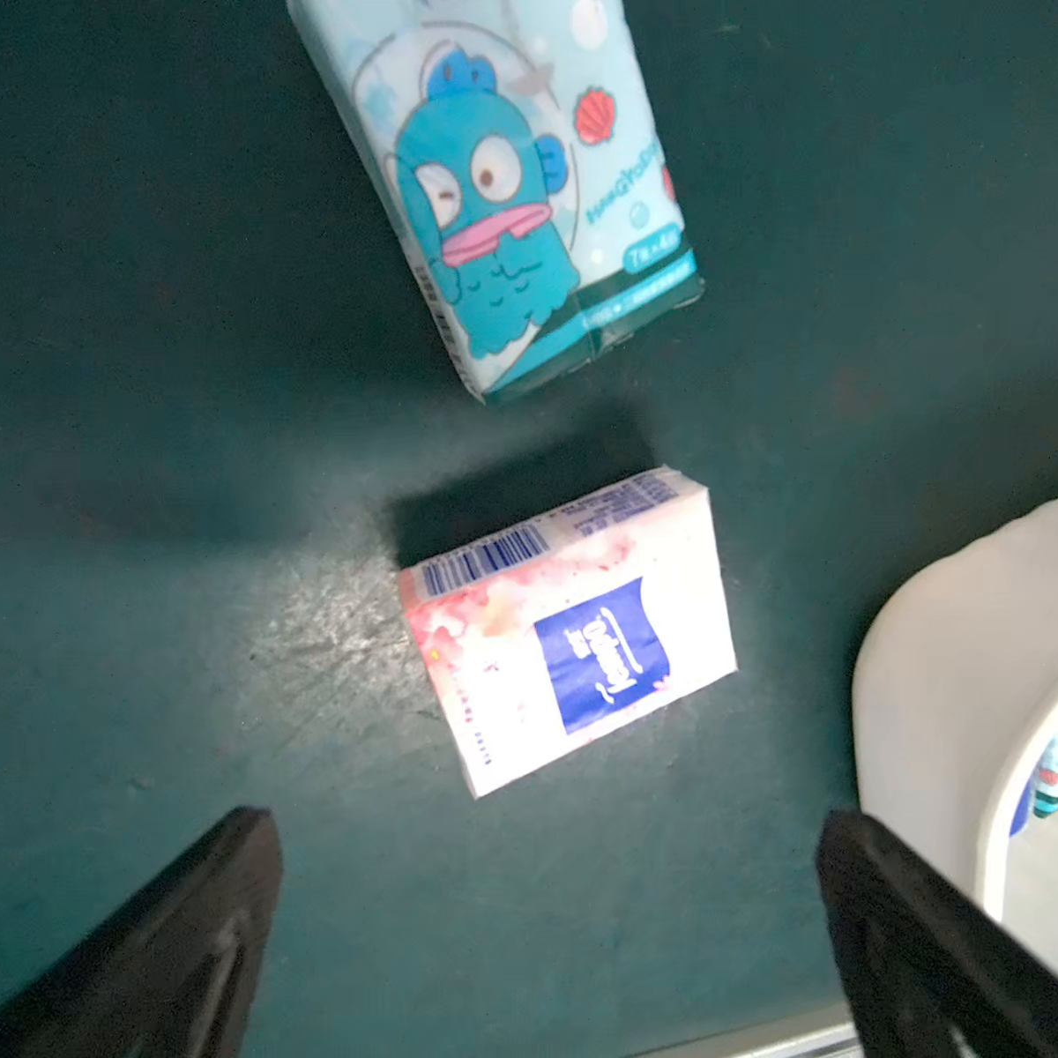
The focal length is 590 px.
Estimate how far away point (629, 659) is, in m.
0.139
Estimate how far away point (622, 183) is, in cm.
10.8
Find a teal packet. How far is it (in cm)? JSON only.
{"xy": [492, 97], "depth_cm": 9.7}
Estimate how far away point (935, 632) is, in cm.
17.8
